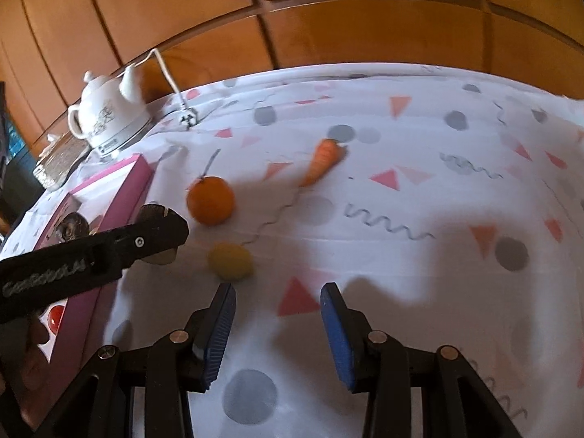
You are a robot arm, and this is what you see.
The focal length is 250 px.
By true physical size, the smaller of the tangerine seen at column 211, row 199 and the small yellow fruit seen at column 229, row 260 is the small yellow fruit.
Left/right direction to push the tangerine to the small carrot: right.
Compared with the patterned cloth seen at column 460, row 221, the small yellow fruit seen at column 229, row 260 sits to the left in the photo.
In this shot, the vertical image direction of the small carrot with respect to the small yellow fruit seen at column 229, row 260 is up.
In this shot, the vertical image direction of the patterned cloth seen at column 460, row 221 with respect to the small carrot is down.
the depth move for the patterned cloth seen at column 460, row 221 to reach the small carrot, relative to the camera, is farther
